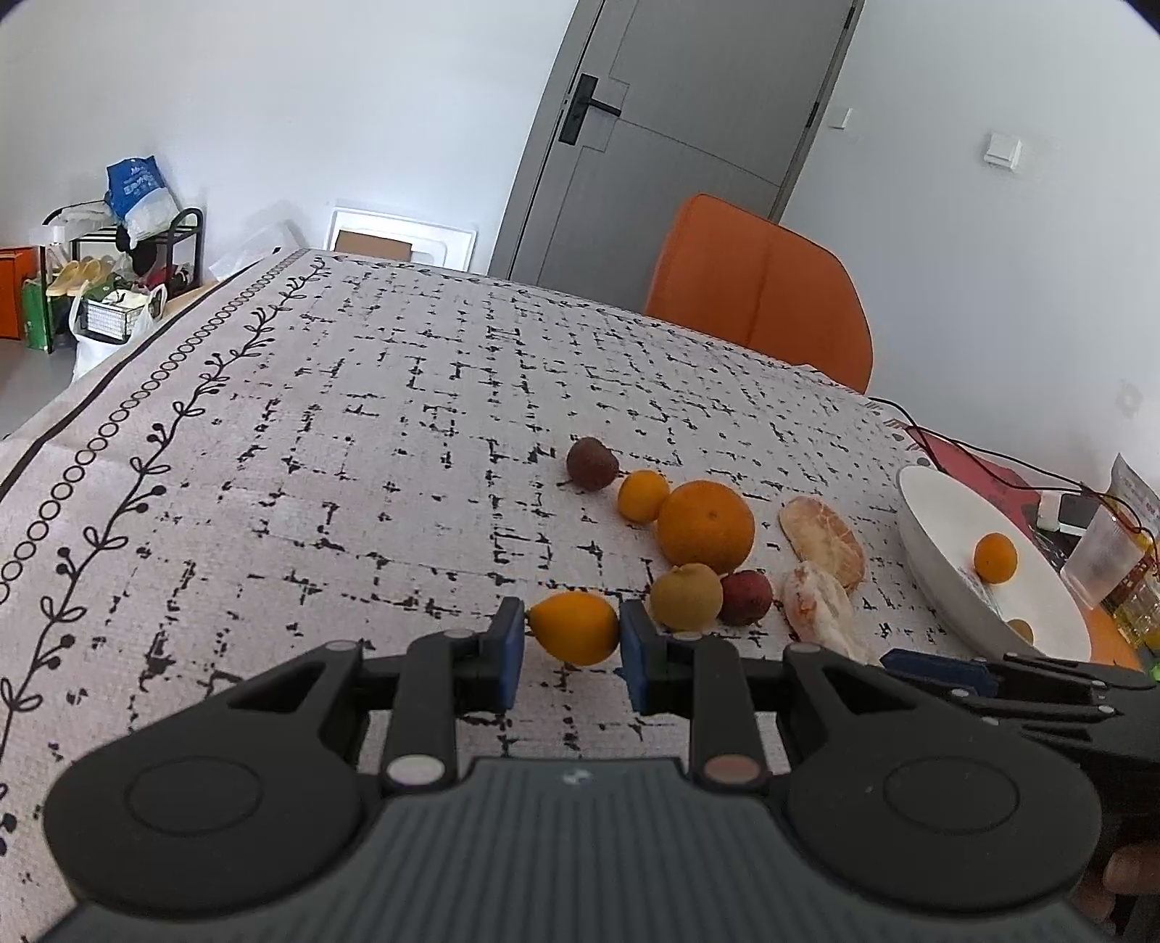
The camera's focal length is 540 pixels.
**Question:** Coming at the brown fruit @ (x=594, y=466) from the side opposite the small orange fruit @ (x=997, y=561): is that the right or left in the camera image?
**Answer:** Left.

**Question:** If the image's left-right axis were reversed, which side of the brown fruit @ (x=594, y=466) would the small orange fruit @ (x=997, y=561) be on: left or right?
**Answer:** Left.

